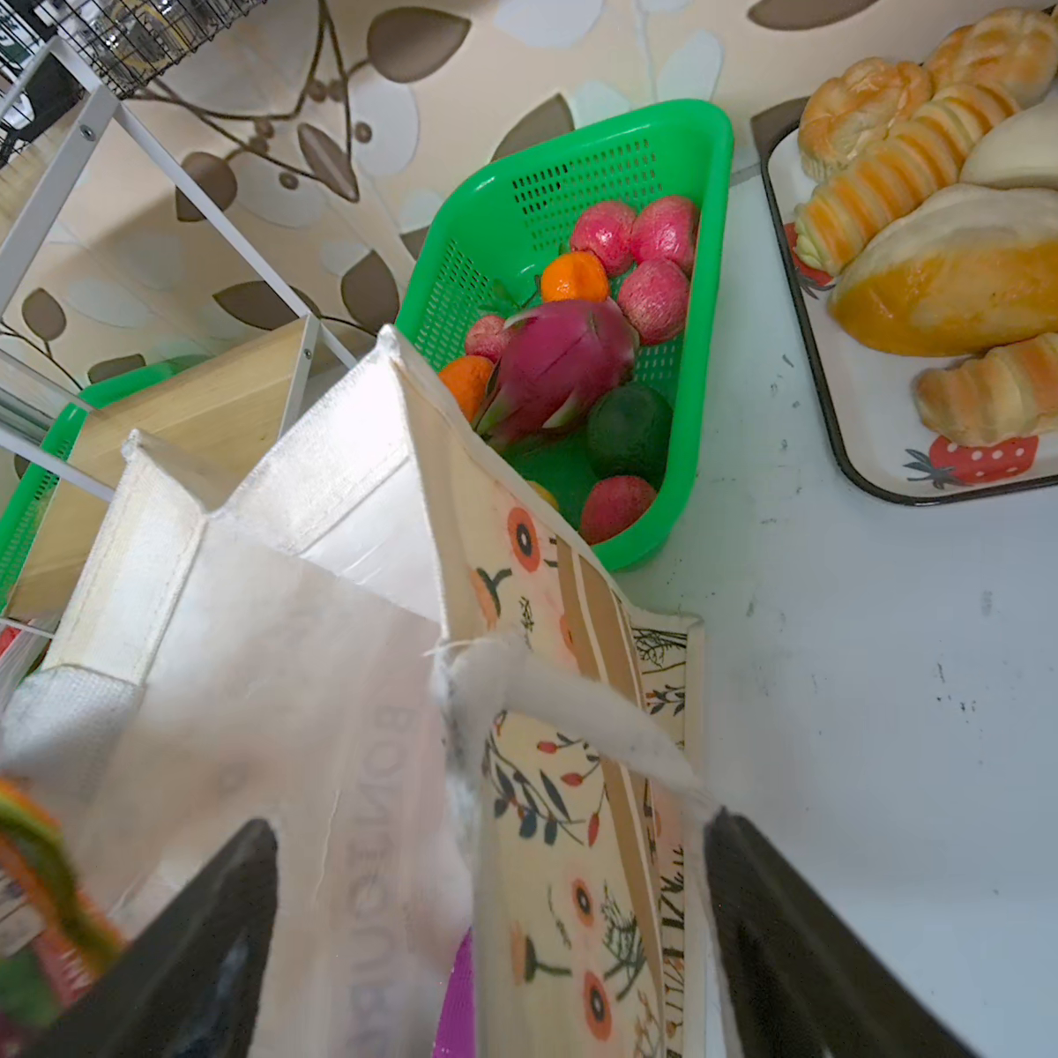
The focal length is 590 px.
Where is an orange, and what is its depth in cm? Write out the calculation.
Location: (575, 280)
Opposite edges: (541, 277), (605, 276)
Size in the image = √((605 - 541)² + (277 - 276)²) = 64 px
Real size ≈ 5.3 cm
Distance = focal length · real size / size in the image = 590 · 5.3 / 64 = 48.9 cm
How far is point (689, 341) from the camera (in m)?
0.361
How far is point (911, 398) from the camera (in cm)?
37.6
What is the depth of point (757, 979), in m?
0.063
